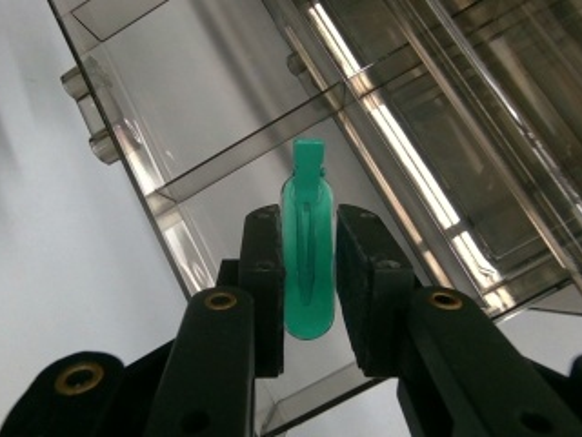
Q1. Estimate how far from the lens point x=350, y=20 is. No need to be exact. Don't use digits.
A1. Eight inches

Q2. Point x=99, y=321 — depth? No need to be exact. Don't use digits.
A2. Eight inches

Q3. What's the camera's distance to point x=335, y=71? No need to be exact. Don't use digits.
A3. Eight inches

Q4. Would you say point x=304, y=379 sits under 4 inches away from the camera? (Y/N)
A4. N

Q5. Judging from the image, how far is point x=180, y=40 from point x=335, y=71? No need to be exact. Don't use digits.
A5. Four inches

Q6. How much distance separates the camera from point x=180, y=40? No need to be exact. Don't use digits.
A6. Nine inches

